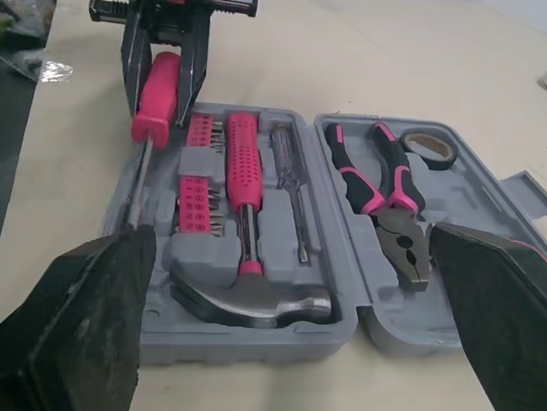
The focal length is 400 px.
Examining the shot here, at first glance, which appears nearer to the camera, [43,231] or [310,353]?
[310,353]

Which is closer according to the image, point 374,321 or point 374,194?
point 374,321

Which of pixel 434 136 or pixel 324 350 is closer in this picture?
pixel 324 350

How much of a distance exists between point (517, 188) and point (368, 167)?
100 millimetres

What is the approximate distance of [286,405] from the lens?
166 millimetres

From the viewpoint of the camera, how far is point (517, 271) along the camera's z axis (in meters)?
0.069

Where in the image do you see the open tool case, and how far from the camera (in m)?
(248, 343), 0.168 m

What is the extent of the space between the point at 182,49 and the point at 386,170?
0.158m

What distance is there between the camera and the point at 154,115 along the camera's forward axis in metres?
0.226

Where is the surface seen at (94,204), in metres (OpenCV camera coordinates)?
(-0.107, 0.000, 0.238)

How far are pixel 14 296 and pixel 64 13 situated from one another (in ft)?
1.336

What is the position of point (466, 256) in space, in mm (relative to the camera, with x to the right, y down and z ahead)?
(40, 11, 84)

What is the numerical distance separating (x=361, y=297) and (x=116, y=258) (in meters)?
0.139

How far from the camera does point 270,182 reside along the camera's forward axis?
26.0 centimetres

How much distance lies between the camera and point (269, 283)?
19.8 centimetres

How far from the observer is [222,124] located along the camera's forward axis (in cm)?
30.2

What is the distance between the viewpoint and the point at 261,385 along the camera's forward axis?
0.170 m

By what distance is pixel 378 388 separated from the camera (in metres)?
0.177
